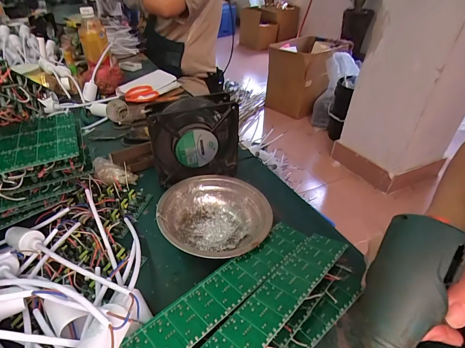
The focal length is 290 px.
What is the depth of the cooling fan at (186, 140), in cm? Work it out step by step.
Edge pixels: (151, 147), (238, 131)
True span ≈ 12.6 cm
Apparent span = √((238 − 151)² + (147 − 131)²) = 88 px
Depth = focal length × true span ÷ apparent span = 290 × 12.6 ÷ 88 = 41.5 cm
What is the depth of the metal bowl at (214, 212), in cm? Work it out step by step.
Edge pixels: (156, 216), (273, 216)
True span ≈ 13.9 cm
Apparent span = 273 − 156 = 117 px
Depth = focal length × true span ÷ apparent span = 290 × 13.9 ÷ 117 = 34.5 cm
